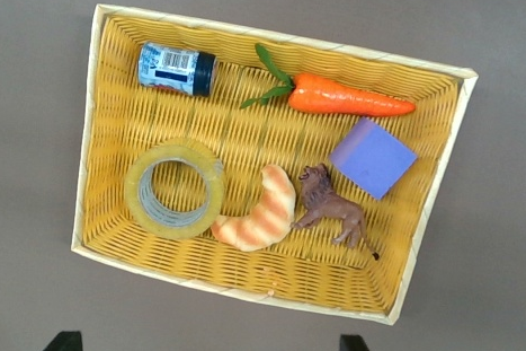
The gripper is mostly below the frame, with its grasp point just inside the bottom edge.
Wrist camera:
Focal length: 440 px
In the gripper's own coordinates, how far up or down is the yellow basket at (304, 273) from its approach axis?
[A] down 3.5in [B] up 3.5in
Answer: A
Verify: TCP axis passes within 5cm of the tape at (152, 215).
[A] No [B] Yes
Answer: A
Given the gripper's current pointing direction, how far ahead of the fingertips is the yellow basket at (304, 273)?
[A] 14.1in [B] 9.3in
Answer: A
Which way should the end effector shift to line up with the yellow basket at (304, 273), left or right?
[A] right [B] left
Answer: A
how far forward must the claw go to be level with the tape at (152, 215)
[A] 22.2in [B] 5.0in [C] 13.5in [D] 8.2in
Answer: C
